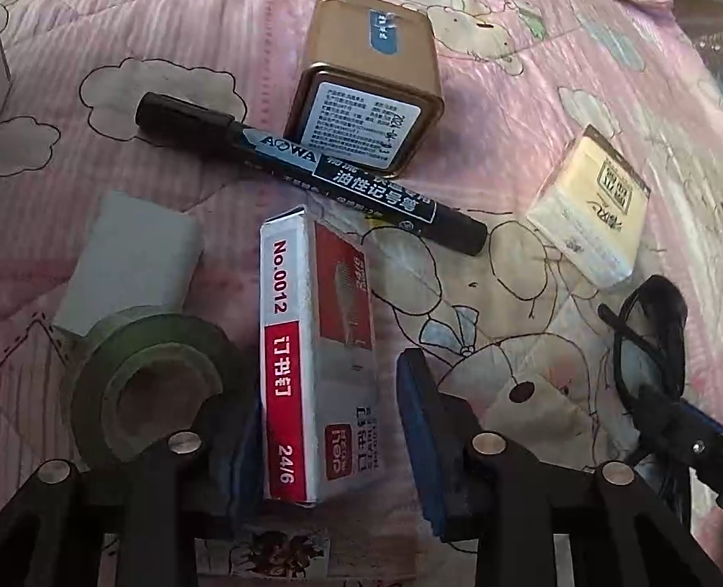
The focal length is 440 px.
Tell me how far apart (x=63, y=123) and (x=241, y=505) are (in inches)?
5.55

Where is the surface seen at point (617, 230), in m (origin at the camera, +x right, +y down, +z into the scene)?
(0.117, -0.025, 0.176)

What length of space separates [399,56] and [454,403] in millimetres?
107

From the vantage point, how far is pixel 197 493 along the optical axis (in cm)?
7.0

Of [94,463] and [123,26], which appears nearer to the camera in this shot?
[94,463]

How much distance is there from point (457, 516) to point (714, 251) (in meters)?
0.340

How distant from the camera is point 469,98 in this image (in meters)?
0.205

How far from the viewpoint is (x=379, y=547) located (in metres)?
0.118

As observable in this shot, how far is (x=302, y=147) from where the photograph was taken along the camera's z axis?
0.143m

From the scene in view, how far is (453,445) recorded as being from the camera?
0.084m

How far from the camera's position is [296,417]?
0.307 ft

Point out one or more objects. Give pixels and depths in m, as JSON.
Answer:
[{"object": "staple box", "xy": [317, 354], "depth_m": 0.099}, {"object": "marker", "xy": [305, 171], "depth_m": 0.142}]

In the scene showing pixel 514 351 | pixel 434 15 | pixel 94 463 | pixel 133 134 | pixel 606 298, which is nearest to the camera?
pixel 94 463

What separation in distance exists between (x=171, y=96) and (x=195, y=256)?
0.247 ft

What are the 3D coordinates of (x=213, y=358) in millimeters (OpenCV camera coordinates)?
(-34, 16, 99)

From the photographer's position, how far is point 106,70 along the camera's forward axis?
0.137m

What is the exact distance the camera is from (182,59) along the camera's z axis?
152 millimetres
